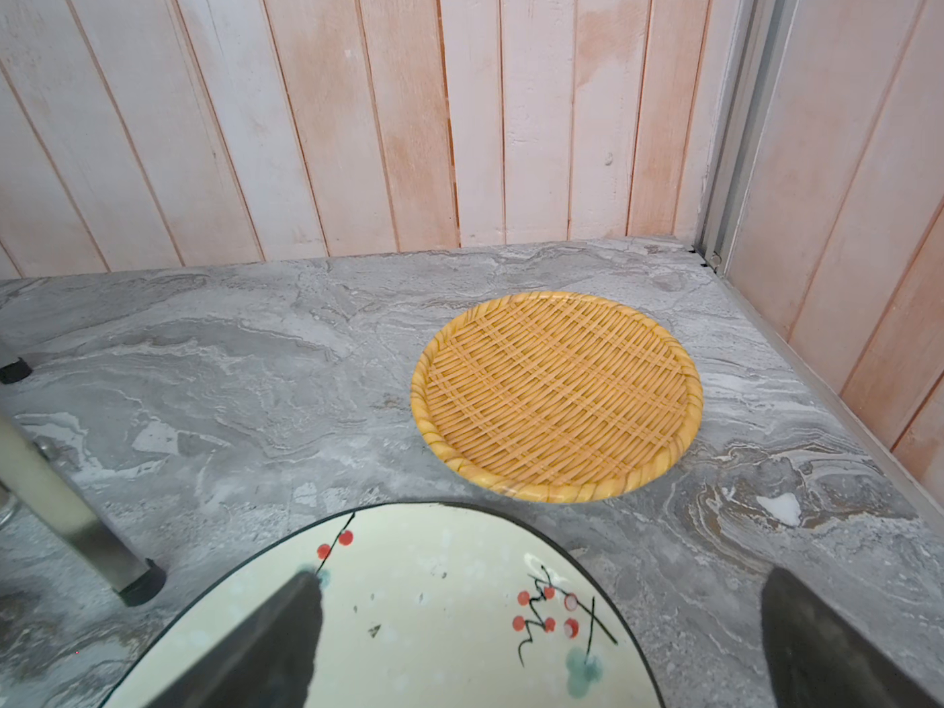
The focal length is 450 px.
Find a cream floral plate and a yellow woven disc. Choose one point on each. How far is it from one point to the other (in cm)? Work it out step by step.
Cream floral plate: at (478, 646), depth ≈ 17.9 cm
Yellow woven disc: at (554, 389), depth ≈ 29.3 cm
Difference across the image ≈ 9.0 cm
Depth difference = 29.3 - 17.9 = 11.4 cm
Straight-line distance = √(difference across the image² + depth difference²) = √(9.0² + 11.4²) = 14.5 cm
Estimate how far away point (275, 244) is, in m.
0.46
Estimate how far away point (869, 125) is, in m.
0.33
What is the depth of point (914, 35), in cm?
29.1
